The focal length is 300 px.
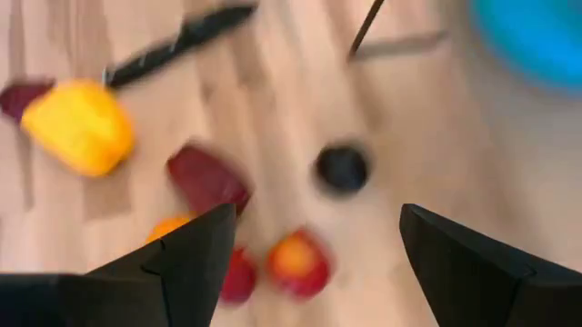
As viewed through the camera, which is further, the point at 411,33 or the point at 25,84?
the point at 411,33

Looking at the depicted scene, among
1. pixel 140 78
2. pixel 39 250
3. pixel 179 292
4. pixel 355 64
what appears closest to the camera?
pixel 179 292

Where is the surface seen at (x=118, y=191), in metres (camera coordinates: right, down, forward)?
(-0.174, 0.027, 0.298)

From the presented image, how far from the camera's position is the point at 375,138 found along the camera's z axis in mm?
343

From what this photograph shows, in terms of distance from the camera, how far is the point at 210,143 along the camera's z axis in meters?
0.320

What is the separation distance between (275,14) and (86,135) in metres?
0.257

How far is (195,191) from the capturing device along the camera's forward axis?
0.253 m

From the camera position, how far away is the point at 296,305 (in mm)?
288

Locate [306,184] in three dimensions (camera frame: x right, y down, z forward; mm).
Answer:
(16, 22, 320)

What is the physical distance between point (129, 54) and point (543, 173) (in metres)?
0.509

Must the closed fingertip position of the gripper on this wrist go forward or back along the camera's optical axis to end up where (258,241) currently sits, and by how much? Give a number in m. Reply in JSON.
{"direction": "forward", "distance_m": 0.191}

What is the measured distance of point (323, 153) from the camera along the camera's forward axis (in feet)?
0.970

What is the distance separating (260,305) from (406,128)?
25.4cm

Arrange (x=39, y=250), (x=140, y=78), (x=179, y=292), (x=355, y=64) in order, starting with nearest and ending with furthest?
1. (x=179, y=292)
2. (x=39, y=250)
3. (x=140, y=78)
4. (x=355, y=64)

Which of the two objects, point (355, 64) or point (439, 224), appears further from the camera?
point (355, 64)

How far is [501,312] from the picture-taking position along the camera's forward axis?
6.2cm

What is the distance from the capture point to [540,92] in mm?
384

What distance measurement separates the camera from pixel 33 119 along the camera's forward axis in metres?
0.241

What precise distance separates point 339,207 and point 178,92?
0.721 ft

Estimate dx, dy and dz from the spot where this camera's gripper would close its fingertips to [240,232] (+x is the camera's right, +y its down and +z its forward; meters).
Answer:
(-0.061, 0.051, 0.191)

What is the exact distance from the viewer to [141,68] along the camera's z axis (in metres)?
0.323

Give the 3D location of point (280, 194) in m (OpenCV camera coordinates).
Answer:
(-0.011, 0.032, 0.314)

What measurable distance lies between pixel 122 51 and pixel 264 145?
19.8cm

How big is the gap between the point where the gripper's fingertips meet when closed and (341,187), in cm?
17.6

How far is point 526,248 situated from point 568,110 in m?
0.199

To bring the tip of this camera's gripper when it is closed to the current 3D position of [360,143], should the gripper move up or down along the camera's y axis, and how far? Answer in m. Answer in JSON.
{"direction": "up", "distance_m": 0.042}

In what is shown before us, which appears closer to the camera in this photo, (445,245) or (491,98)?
(445,245)
